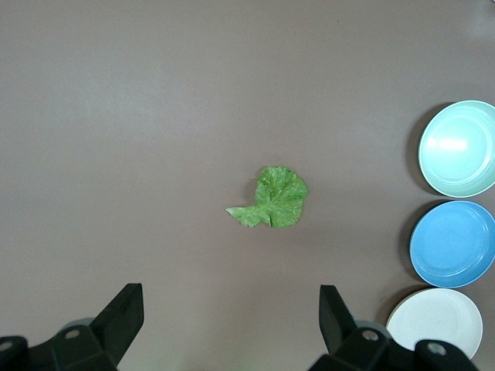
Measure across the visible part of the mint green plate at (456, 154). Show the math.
Actual size ≈ 19.3 cm
Opposite edges: (456, 103), (456, 196)
Size in the image = 196 − 103 = 93 px
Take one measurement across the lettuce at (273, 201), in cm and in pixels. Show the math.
Actual size ≈ 14.5 cm
Opposite edges: (250, 226), (298, 176)
Size in the image = √((298 − 250)² + (226 − 176)²) = 69 px
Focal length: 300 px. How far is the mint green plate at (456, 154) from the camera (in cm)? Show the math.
Depth = focal length × actual size / size in the image = 300 × 19.3 / 93 = 62.3 cm
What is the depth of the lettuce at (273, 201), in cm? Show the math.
Depth = focal length × actual size / size in the image = 300 × 14.5 / 69 = 63.0 cm
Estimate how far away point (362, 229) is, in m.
0.65
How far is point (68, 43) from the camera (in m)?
0.56
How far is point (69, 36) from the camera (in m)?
0.56
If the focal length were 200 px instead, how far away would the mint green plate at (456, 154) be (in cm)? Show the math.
Depth = focal length × actual size / size in the image = 200 × 19.3 / 93 = 41.5 cm
